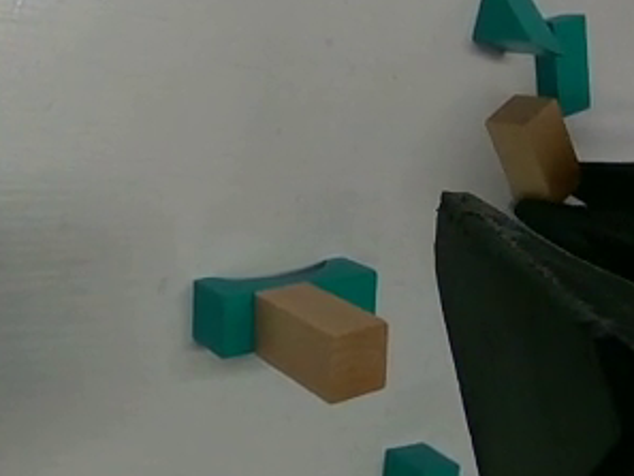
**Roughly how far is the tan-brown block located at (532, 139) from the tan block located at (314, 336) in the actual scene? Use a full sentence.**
A straight line from the tan-brown block located at (532, 139) to the tan block located at (314, 336) would be 0.167 m long.

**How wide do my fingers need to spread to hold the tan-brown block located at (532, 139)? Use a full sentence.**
To fit around the tan-brown block located at (532, 139), the fingers should spread 0.034 m.

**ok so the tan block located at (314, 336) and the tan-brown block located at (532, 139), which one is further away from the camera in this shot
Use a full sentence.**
Ranking the tan block located at (314, 336) and the tan-brown block located at (532, 139) by depth, the farther comes out as the tan-brown block.

